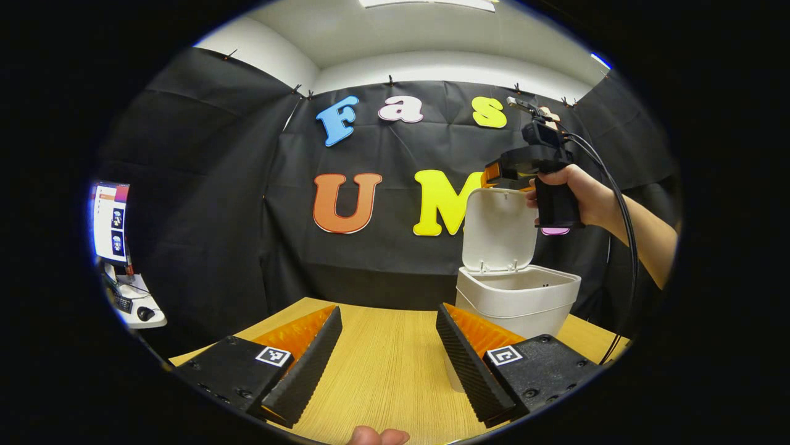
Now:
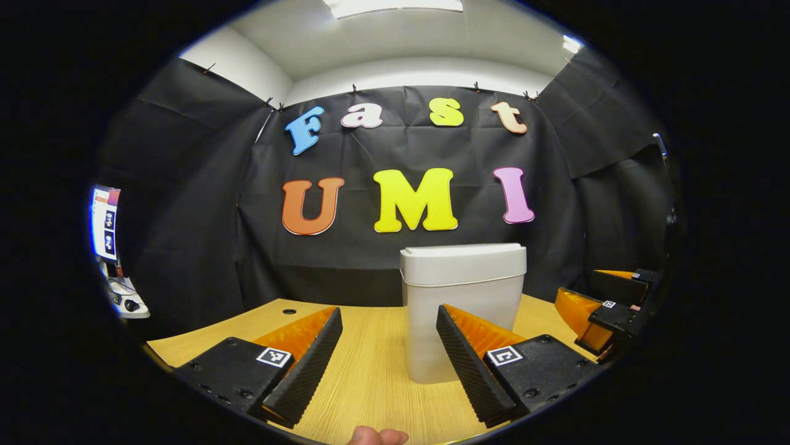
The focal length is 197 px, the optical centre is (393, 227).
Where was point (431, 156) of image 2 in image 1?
[474, 158]
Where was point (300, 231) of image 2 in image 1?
[333, 229]
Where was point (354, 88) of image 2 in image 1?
[390, 78]
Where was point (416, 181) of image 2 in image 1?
[459, 184]
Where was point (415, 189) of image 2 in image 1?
[457, 192]
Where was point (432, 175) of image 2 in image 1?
[476, 178]
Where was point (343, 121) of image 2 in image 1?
[380, 113]
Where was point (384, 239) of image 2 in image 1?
[422, 242]
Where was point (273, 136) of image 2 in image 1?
[302, 125]
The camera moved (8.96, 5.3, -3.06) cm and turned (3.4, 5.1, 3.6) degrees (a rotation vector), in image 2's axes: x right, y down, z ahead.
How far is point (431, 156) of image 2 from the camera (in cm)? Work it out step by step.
Match in image 1: (474, 158)
Lens distortion: too large to triangulate
Depth by eye ≈ 82.0 cm
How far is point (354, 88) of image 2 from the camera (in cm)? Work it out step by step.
Match in image 1: (390, 78)
Lens distortion: too large to triangulate
Depth by eye ≈ 88.5 cm
